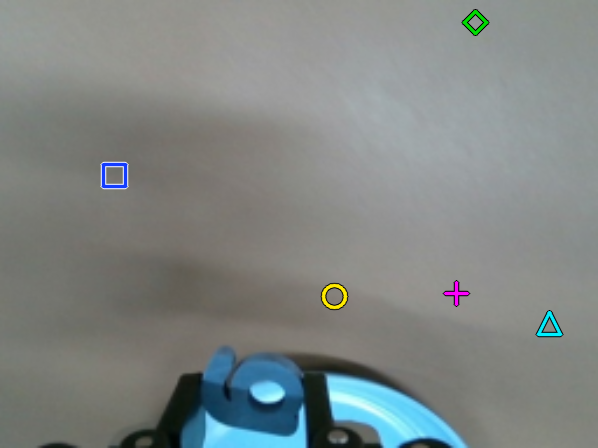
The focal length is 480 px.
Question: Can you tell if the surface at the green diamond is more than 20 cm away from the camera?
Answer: Yes

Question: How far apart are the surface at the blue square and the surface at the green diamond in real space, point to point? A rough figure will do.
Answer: Between the surface at the blue square and the surface at the green diamond, the distance is 20 cm.

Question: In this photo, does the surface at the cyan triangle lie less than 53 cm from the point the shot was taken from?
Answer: Yes

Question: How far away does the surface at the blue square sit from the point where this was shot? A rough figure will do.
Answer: The range from the camera to the surface at the blue square is 25 cm.

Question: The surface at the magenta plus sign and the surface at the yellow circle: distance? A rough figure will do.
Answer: The actual distance between the surface at the magenta plus sign and the surface at the yellow circle is close to 7 cm.

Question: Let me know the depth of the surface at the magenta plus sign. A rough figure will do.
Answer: The estimated depth of the surface at the magenta plus sign from the camera is 26 cm.

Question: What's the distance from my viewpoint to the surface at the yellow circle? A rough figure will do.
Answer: As far as I can tell, the surface at the yellow circle is 26 cm from the camera.

